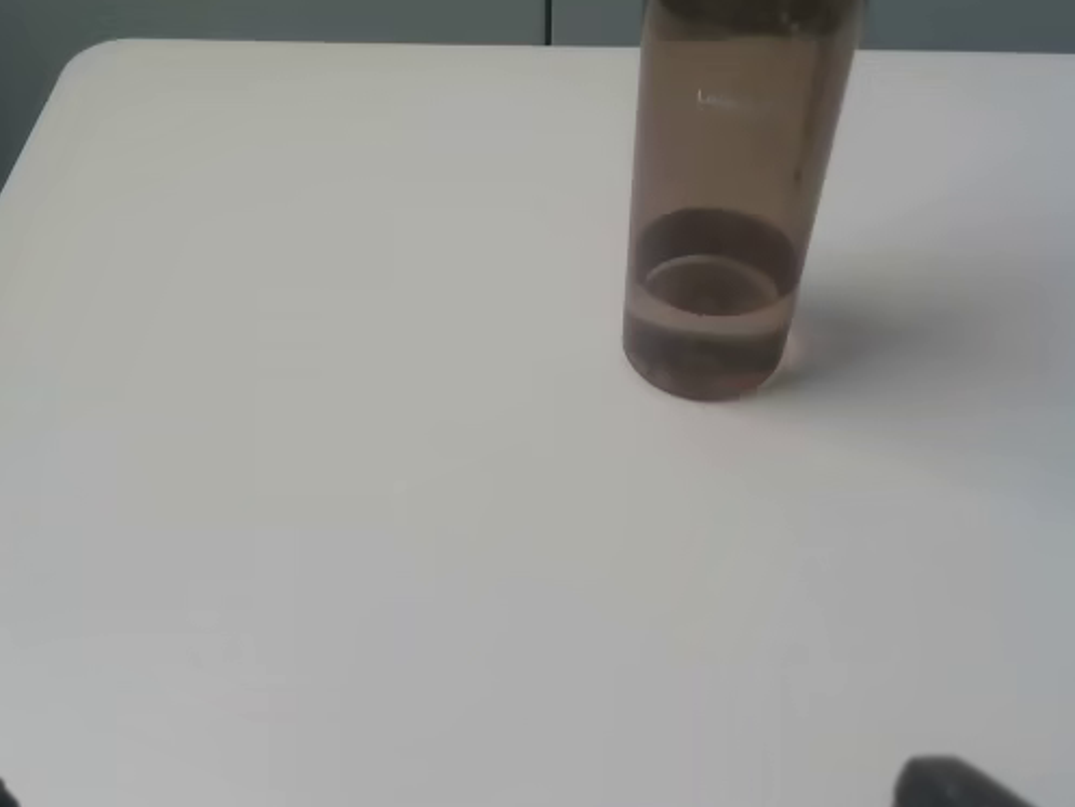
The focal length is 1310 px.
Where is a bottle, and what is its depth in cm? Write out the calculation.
Pixel: (730, 189)
Endpoints: (633, 175), (821, 189)
Apparent size = √((821 - 633)² + (189 - 175)²) = 189 px
Physical size ≈ 6.1 cm
Distance from the camera = focal length · physical size / apparent size = 1310 · 6.1 / 189 = 42.3 cm
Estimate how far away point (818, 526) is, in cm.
46.2
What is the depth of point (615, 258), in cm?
55.8
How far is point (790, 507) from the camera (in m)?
0.468
